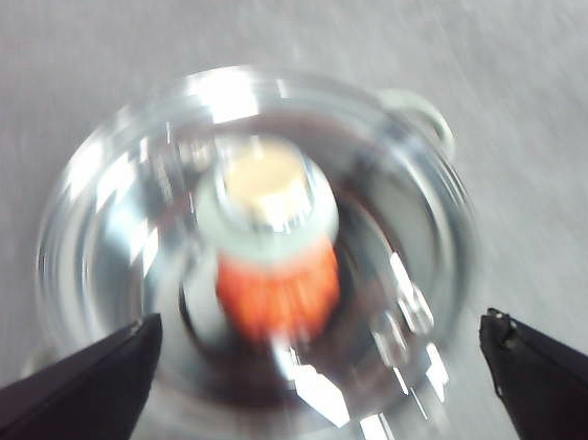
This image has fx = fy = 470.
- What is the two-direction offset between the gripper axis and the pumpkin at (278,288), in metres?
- 0.025 metres left, 0.053 metres down
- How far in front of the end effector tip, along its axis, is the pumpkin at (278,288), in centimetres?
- 12.5 centimetres
